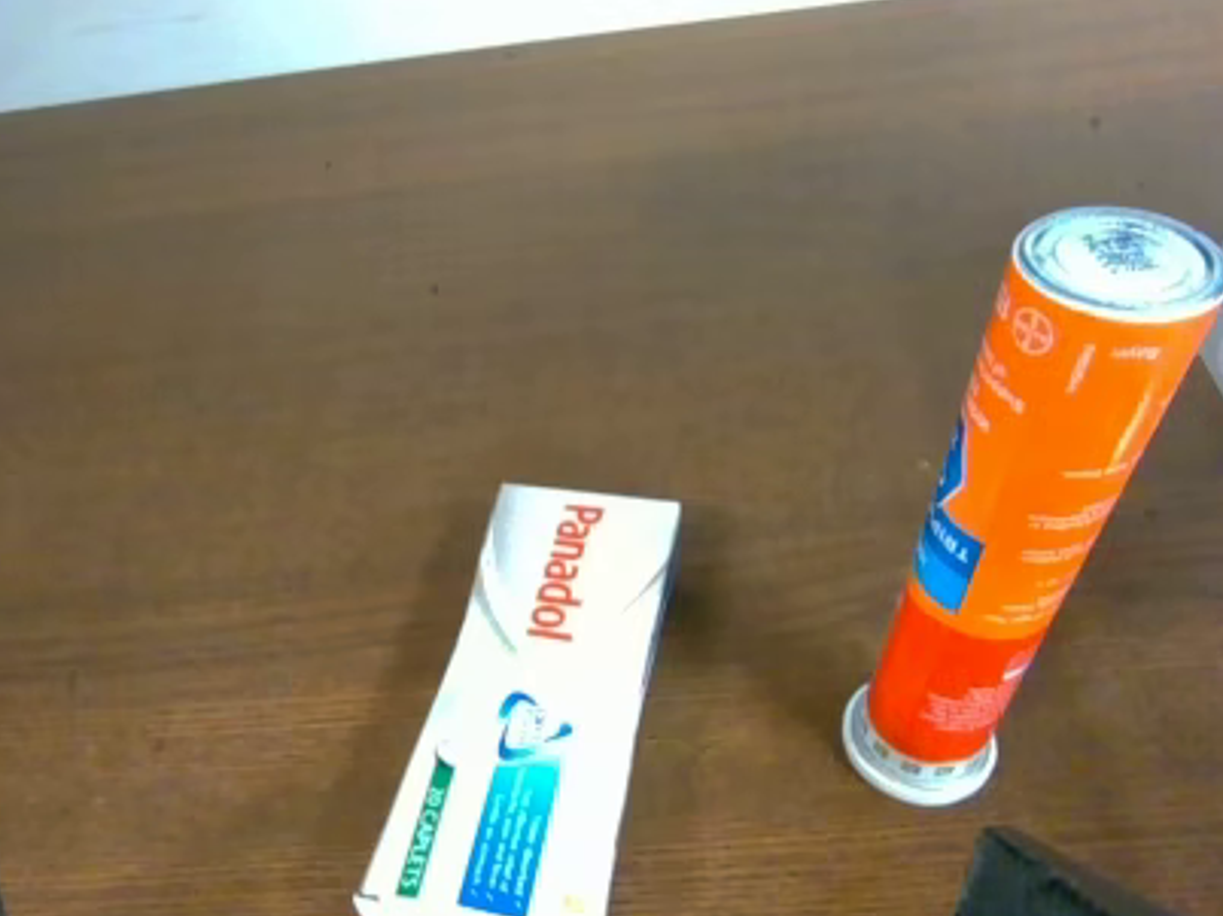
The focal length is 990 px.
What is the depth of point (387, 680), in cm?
27.2
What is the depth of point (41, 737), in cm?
27.3
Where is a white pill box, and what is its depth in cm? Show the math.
Location: (491, 871)
Endpoints: (432, 705), (633, 742)
Size in pixels = sqrt((633 - 432)**2 + (742 - 705)**2) = 204 px
True size ~ 4.6 cm
Distance from the camera = focal length * true size / size in pixels = 990 * 4.6 / 204 = 22.3 cm
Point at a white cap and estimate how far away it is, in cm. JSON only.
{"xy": [929, 783], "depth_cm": 22.6}
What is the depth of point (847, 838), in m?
0.227
